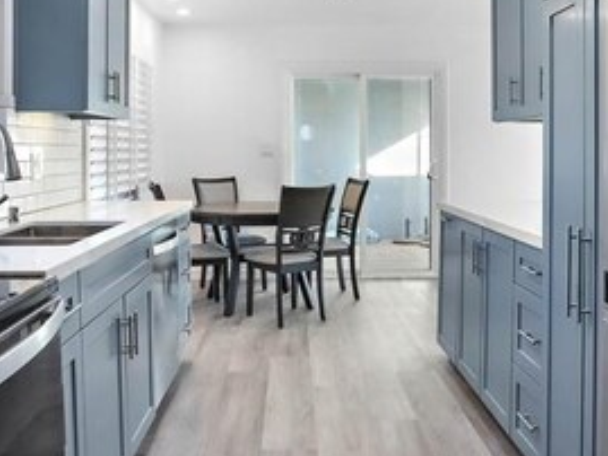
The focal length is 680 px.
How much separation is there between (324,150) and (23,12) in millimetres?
3715

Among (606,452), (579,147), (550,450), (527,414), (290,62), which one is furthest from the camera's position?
(290,62)

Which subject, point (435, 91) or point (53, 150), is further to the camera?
point (435, 91)

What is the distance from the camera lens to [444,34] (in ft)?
19.8

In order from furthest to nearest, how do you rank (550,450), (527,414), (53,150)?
(53,150)
(527,414)
(550,450)

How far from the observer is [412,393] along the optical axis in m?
3.40

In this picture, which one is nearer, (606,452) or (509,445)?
(606,452)

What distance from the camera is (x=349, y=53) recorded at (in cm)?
608

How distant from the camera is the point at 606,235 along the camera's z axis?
4.16 feet

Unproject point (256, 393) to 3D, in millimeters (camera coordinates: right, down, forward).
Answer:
(-225, 792, 3403)

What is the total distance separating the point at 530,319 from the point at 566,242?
66 cm

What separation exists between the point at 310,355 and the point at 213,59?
323 centimetres

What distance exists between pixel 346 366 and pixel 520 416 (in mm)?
1369

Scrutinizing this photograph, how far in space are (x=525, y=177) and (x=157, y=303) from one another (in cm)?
435

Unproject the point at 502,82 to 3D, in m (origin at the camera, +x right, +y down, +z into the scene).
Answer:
(1.02, -0.75, 3.39)

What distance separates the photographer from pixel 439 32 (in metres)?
6.01

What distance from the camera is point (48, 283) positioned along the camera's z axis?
60.5 inches

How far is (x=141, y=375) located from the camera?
2581mm

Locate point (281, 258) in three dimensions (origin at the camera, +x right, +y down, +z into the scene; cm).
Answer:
(-15, 19, 459)

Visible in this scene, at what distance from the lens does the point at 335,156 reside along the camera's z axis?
20.5 ft

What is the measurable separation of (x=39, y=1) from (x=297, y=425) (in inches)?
83.2

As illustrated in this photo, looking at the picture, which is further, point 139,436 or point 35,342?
point 139,436

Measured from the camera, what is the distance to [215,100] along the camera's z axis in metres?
6.16
